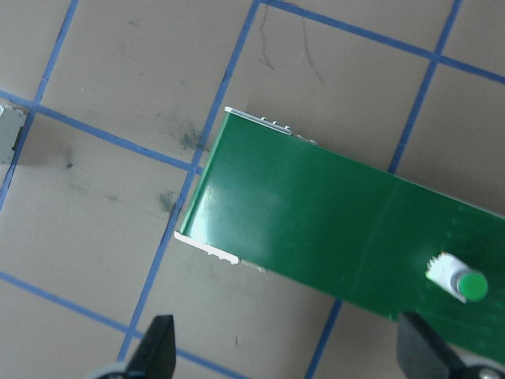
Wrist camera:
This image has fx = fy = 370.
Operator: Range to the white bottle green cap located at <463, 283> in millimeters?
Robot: 335
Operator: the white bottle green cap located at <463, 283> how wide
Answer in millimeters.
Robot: 33
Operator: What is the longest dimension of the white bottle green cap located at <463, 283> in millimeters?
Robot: 64
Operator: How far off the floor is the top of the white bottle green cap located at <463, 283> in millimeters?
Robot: 125
